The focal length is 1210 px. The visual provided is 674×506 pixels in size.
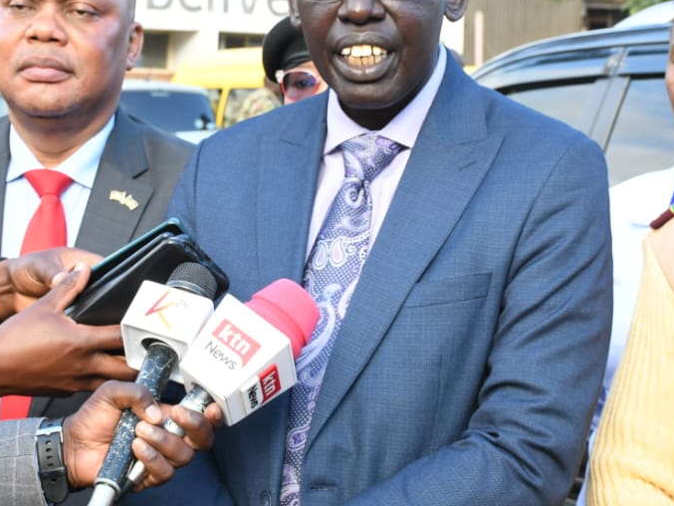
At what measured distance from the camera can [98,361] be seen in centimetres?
204

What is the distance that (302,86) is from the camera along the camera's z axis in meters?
5.01

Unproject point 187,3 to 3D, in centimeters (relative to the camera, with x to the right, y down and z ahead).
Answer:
(-271, -453, 2180)

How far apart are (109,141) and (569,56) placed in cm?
203

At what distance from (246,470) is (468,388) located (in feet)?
1.37

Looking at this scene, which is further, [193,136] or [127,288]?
[193,136]

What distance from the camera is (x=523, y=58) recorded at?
465 cm

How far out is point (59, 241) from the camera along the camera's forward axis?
277 cm

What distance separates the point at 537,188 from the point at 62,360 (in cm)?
86

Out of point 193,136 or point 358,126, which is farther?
point 193,136

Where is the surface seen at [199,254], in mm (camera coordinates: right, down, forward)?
(-227, 2, 1994)

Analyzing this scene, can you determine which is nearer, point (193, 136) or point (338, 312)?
point (338, 312)

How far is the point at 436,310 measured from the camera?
2.04 metres

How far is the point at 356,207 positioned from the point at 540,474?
0.58 m

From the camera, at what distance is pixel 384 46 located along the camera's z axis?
2183 millimetres

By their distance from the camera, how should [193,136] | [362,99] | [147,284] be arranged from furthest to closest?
[193,136] → [362,99] → [147,284]

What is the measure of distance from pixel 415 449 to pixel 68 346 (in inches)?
23.8

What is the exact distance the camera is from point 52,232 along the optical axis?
9.12ft

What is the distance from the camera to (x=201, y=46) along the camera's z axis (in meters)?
22.4

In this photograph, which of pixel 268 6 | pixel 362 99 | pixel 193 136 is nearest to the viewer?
pixel 362 99

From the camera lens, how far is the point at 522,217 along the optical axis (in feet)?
6.81

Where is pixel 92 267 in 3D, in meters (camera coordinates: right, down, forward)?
(-0.42, 0.02, 2.07)

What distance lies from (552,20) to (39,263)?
2662 centimetres
